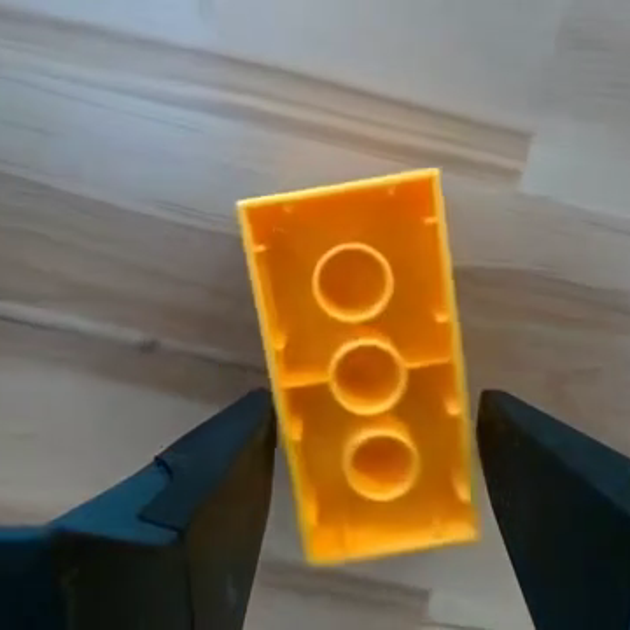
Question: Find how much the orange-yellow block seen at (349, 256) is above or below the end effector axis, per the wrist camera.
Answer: 3.4 cm up.

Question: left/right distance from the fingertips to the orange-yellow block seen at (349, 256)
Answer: 0.8 cm left.

